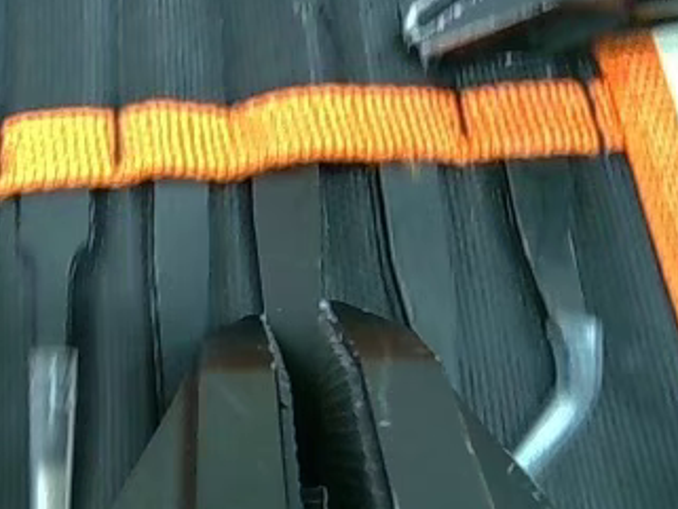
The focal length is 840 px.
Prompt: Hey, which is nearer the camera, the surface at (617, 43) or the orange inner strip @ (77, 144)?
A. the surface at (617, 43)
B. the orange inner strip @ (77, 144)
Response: B.

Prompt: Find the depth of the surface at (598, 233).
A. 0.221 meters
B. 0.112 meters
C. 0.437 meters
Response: B.

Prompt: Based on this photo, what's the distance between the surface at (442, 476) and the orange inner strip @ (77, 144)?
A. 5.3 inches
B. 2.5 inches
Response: B.

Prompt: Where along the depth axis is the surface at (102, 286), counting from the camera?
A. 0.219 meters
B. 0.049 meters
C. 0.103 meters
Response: C.

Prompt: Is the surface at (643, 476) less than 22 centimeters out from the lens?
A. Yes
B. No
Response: A.

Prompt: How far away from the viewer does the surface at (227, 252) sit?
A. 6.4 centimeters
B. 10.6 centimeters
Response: B.

